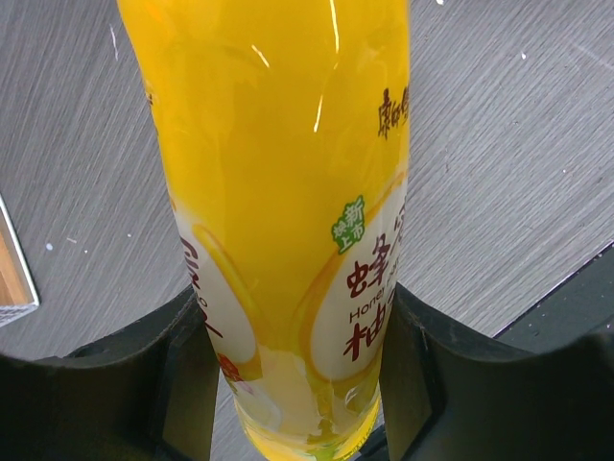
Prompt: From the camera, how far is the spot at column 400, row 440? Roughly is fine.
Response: 4 inches, roughly.

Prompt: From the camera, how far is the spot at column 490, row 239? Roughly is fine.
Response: 10 inches, roughly.

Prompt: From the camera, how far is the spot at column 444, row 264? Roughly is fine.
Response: 11 inches, roughly.

